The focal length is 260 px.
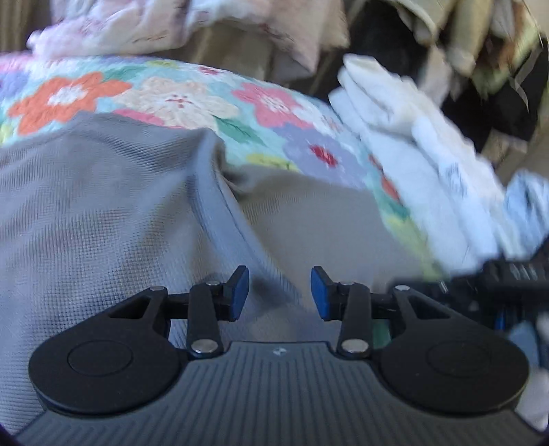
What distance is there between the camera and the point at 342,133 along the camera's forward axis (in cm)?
46.4

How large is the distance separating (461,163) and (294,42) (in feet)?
1.607

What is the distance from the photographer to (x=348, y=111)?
1.632ft

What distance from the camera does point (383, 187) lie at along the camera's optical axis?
37.8cm

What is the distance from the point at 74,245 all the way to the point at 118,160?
8.8cm

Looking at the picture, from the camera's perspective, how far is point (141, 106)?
0.264 m

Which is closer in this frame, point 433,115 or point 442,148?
point 442,148

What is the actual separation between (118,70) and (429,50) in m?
1.043

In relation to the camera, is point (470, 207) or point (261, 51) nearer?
point (470, 207)

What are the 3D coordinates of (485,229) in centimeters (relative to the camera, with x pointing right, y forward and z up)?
(25.9, 24.4, -1.9)

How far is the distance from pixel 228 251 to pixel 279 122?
0.888ft

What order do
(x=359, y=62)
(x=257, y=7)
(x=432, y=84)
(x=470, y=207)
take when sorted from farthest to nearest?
(x=432, y=84)
(x=359, y=62)
(x=257, y=7)
(x=470, y=207)

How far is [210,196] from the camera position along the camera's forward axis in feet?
0.581

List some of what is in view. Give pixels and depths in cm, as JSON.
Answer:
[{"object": "pink blanket", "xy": [144, 24], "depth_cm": 34.9}, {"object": "grey shirt", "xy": [102, 213], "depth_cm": 15.1}, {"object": "flowered quilt", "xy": [178, 96], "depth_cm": 31.5}]

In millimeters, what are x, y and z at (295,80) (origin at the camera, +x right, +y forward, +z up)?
(50, 664, 383)

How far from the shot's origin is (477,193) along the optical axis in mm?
265

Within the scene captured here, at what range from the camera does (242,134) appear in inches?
12.26

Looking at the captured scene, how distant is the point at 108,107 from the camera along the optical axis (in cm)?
23.9
